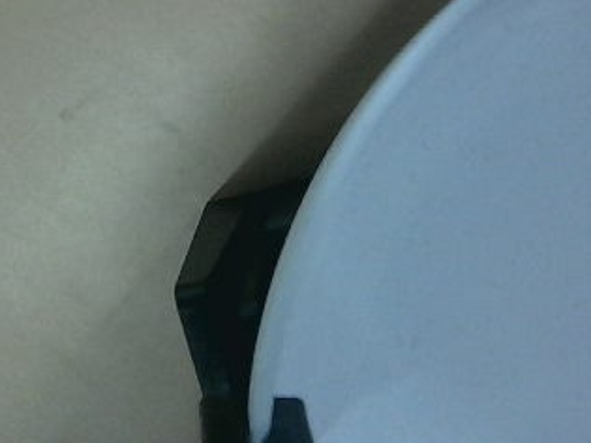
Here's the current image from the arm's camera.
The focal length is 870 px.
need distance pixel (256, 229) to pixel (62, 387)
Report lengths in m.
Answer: 0.10 metres
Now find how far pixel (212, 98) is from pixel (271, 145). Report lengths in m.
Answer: 0.02 metres
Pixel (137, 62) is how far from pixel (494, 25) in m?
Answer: 0.12 metres
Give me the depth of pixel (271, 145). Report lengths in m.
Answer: 0.27 metres
